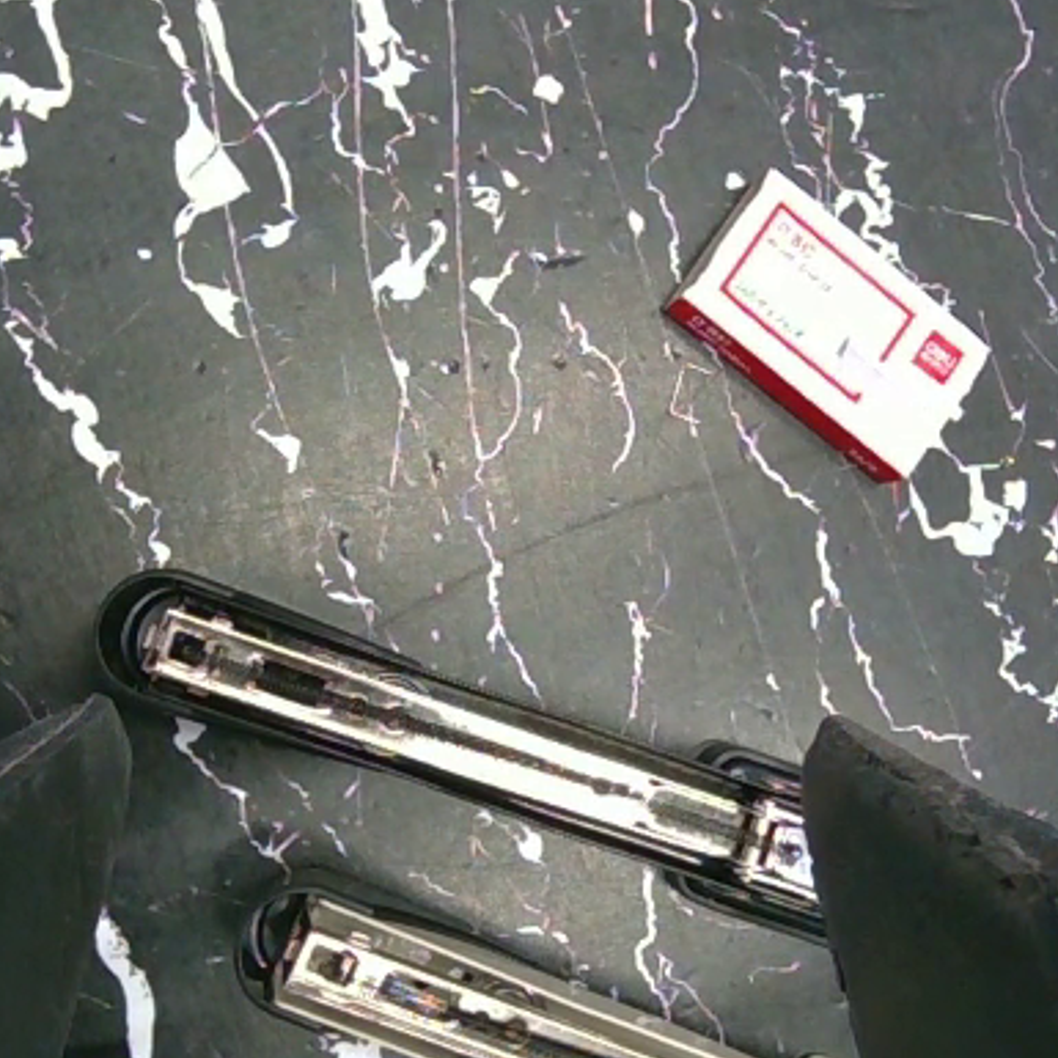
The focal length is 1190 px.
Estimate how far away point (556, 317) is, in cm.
27.2
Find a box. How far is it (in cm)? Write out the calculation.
Location: (798, 300)
Edges: (715, 236), (947, 422)
Span in pixels = sqrt((947 - 715)^2 + (422 - 236)^2) = 297 px
Real span: about 7.0 cm
Depth = focal length * real span / span in pixels = 1190 * 7.0 / 297 = 28.0 cm
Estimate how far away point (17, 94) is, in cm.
25.1
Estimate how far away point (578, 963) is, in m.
0.273
